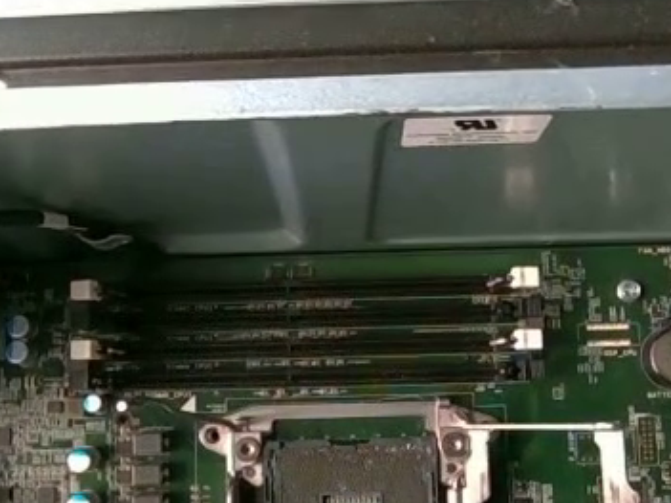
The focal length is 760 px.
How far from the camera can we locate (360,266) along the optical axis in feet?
0.883

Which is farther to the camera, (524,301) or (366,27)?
(524,301)

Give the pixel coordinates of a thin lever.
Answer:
(538, 429)

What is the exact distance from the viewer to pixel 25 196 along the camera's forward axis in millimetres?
211

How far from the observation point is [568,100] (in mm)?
123

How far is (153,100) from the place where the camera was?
12.4 centimetres

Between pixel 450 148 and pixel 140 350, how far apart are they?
144 mm

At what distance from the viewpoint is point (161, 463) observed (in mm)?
253

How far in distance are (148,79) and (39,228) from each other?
129 millimetres

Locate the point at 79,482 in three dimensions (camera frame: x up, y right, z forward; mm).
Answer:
(-80, -89, 256)

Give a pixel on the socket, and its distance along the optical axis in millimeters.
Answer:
(356,486), 251 millimeters

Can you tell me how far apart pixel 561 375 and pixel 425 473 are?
0.191 ft

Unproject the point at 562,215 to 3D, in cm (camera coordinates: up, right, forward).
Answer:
(1.1, 7.0, 23.5)

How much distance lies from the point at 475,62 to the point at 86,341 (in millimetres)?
173

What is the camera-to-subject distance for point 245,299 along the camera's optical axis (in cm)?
26.8

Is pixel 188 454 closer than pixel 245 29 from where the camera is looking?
No

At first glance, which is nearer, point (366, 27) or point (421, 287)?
point (366, 27)

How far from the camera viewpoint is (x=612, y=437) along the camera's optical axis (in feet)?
0.674

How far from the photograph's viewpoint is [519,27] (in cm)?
12.4
